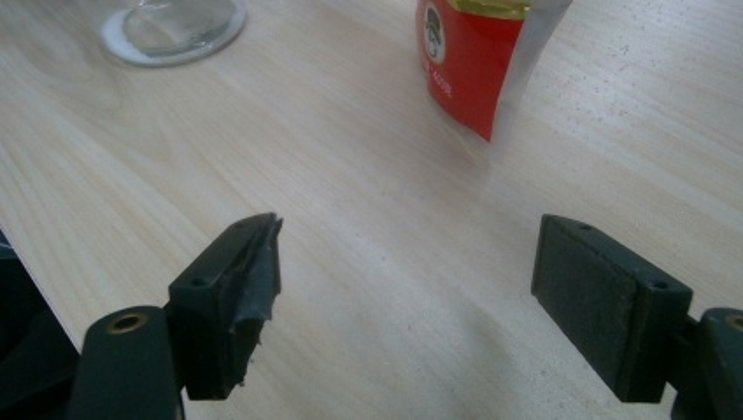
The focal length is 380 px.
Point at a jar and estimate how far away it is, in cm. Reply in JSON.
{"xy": [170, 21], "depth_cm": 21.2}
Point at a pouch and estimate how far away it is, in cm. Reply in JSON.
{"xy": [474, 60], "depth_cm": 13.4}
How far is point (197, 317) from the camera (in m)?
0.06
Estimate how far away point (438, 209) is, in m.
0.15
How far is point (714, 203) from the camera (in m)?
0.15
